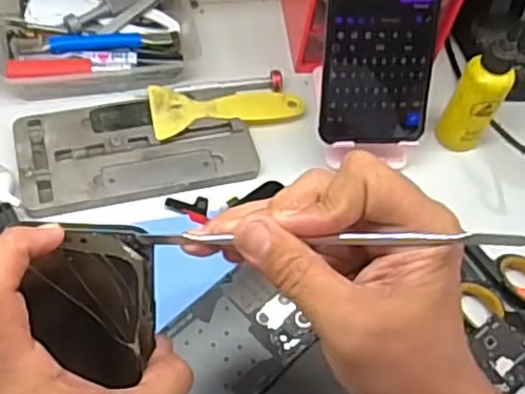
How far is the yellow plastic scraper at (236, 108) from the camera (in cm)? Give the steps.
Endpoints: (150, 115), (304, 115)
True size ≈ 12.4 cm
Size in pixels = 304 - 150 = 154 px
Focal length ≈ 670 px
Depth = focal length * true size / size in pixels = 670 * 12.4 / 154 = 53.9 cm
